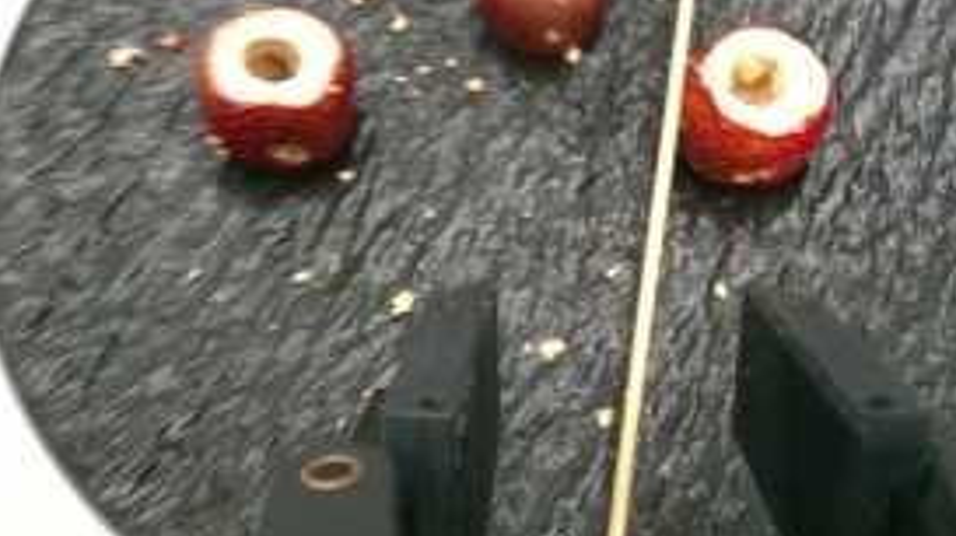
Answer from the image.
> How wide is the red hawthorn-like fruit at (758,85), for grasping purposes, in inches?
1.1 inches
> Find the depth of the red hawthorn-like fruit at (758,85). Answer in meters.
0.149 meters
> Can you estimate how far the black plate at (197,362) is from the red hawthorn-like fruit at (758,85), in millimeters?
117 millimeters
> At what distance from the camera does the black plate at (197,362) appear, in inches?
5.2 inches
